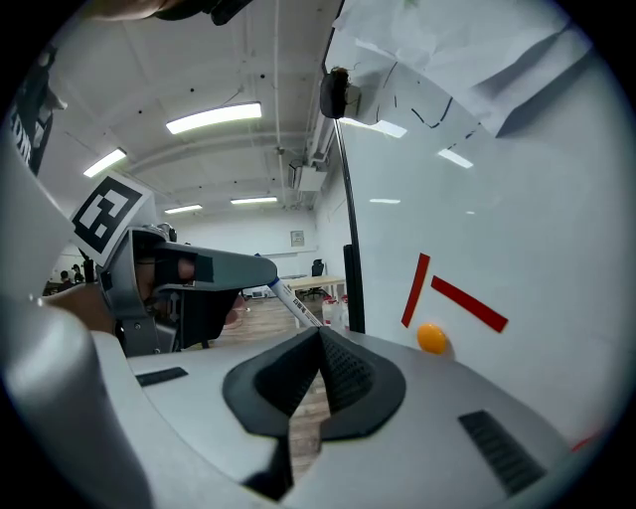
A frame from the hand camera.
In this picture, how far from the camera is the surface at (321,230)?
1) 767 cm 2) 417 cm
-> 2)
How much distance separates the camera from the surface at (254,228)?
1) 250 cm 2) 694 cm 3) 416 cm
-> 3)
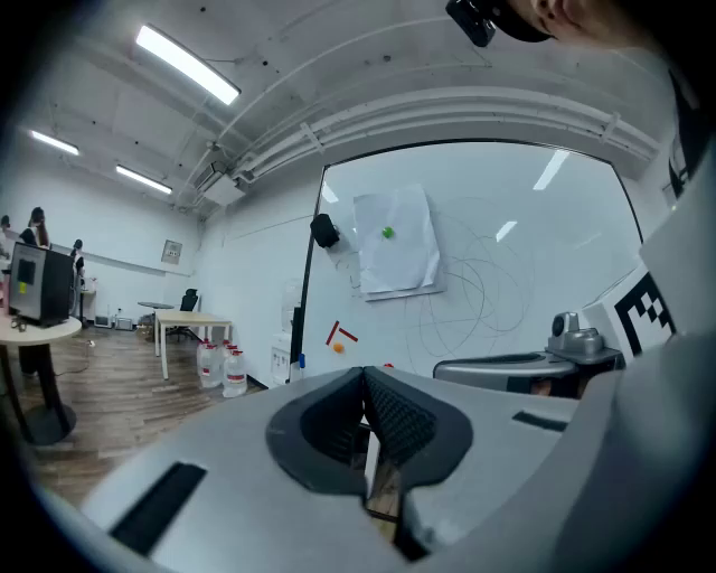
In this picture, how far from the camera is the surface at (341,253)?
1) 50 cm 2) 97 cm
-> 1)
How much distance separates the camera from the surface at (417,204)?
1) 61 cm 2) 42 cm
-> 2)
